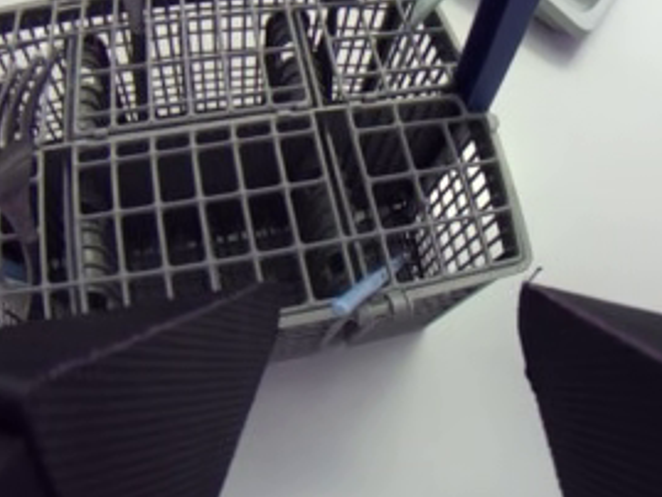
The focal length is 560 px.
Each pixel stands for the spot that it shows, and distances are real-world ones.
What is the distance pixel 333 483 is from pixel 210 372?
207 millimetres

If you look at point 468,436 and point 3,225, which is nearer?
point 3,225

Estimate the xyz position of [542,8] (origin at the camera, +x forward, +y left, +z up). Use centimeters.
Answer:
(35.6, -15.2, 17.2)

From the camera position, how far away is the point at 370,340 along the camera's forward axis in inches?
11.34

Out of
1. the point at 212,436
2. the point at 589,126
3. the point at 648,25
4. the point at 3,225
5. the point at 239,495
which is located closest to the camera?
the point at 212,436

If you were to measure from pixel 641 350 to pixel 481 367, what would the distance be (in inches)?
9.83

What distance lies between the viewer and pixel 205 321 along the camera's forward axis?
85 millimetres

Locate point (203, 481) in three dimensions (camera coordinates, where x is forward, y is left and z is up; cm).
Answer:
(8.7, 2.2, -3.9)

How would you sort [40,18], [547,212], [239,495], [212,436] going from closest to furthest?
[212,436], [40,18], [239,495], [547,212]

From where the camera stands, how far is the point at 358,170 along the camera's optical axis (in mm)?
198

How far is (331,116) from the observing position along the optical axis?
0.641ft

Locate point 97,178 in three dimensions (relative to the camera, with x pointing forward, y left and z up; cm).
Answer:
(18.4, 8.3, 2.2)

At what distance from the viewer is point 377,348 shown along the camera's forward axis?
293 millimetres

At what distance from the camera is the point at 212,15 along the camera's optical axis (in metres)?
0.21

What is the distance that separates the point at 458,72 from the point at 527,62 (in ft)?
0.69

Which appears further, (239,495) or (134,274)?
(239,495)

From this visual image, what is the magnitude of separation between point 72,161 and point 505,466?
0.26 metres

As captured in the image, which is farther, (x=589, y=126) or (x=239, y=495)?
(x=589, y=126)

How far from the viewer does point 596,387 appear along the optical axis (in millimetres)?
69

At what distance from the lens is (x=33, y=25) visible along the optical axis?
0.20 meters

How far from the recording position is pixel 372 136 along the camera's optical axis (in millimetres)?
199

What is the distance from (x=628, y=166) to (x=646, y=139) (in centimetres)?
3.5
